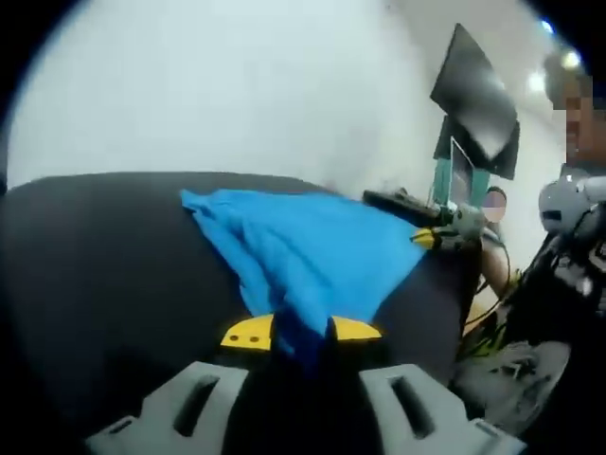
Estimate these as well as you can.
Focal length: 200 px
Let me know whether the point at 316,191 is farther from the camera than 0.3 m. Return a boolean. True
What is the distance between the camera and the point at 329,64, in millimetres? 692 mm.
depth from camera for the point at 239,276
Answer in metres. 0.149 m.
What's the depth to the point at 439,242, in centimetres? 36.9 cm.
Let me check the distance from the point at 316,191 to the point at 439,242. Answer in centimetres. 41.5 cm.
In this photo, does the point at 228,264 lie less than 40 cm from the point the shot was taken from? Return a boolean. True
